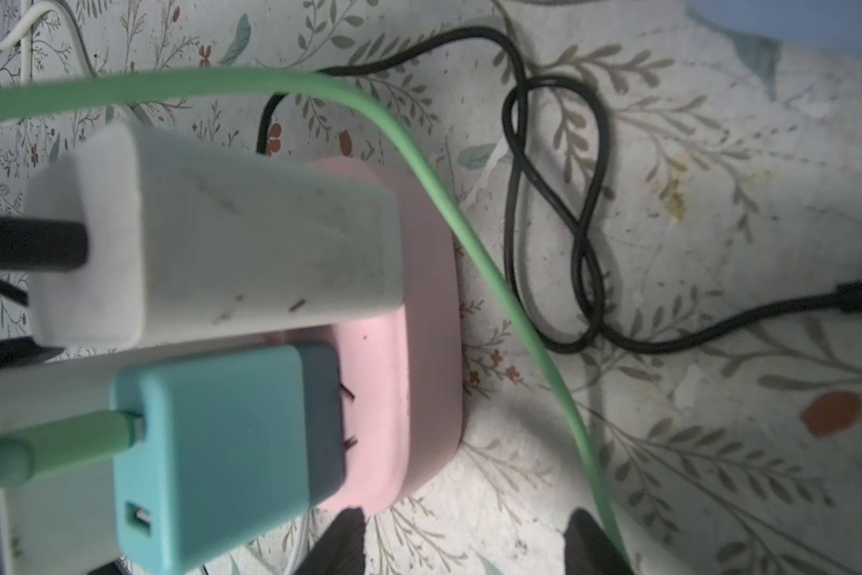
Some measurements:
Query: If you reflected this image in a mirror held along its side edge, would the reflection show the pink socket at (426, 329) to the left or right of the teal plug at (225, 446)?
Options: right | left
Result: left
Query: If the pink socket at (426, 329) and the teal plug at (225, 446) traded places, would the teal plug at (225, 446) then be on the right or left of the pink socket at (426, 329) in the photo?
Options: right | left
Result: right
